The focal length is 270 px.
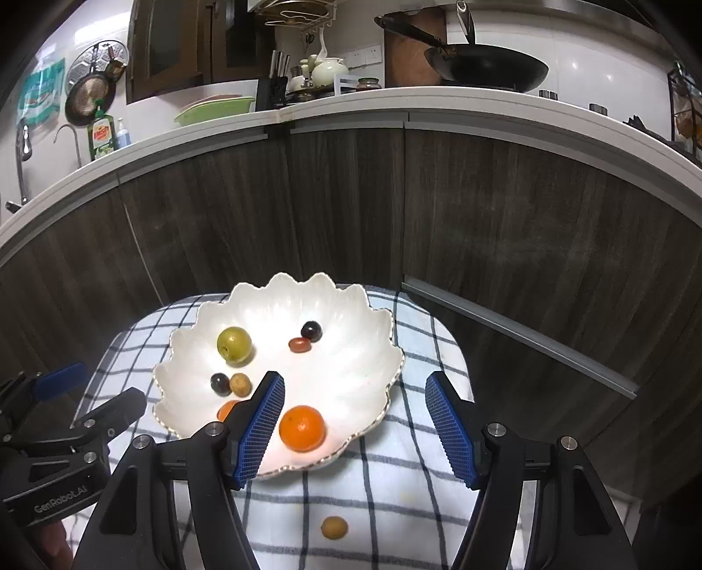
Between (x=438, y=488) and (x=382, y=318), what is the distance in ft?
0.633

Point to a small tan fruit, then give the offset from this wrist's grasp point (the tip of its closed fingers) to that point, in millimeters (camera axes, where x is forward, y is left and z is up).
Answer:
[334, 527], offset (34, 18, -147)

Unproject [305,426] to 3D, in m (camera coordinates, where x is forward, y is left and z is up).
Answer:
(0.221, 0.045, -0.112)

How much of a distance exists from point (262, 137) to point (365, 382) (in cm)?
64.2

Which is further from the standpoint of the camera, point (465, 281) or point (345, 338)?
point (465, 281)

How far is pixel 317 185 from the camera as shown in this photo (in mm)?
623

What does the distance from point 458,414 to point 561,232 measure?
1.244 feet

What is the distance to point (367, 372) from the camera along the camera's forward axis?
0.299m

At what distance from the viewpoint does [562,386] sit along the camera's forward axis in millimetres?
403

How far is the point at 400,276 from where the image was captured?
1.937ft

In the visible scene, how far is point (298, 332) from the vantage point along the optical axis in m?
0.370

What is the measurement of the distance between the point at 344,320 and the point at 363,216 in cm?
31.4

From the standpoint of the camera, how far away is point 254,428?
8.0 centimetres

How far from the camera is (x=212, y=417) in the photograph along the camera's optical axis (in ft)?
0.851

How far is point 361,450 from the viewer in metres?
0.239

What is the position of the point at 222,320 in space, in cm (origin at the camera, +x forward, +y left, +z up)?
(34.9, 18.7, -2.6)

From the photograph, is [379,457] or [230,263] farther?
[230,263]
